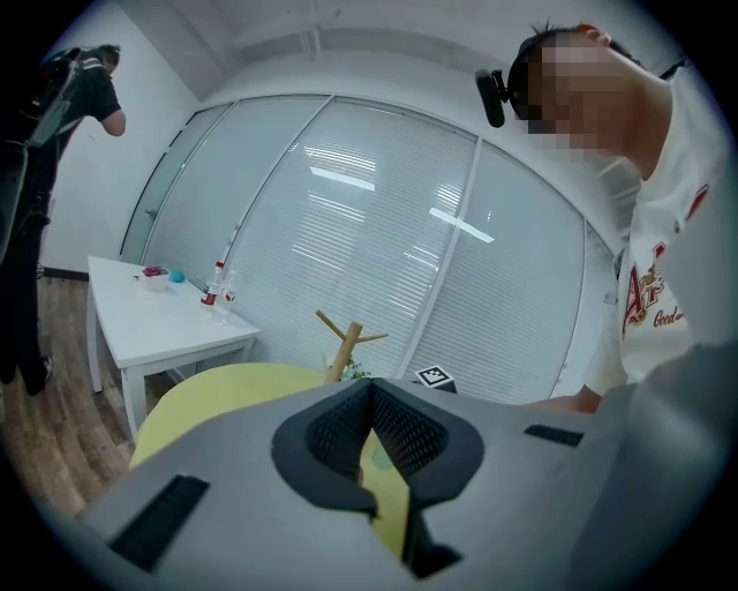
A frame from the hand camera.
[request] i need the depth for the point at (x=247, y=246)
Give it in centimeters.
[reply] 82.3 cm
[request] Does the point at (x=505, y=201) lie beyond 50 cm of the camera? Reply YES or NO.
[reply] YES
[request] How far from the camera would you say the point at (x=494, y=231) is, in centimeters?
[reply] 79.9 cm
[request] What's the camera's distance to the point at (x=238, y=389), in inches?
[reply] 15.6 in
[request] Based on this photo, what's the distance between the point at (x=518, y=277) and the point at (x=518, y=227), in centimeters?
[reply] 30.0 cm
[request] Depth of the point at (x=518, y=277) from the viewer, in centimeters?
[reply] 78.1 cm
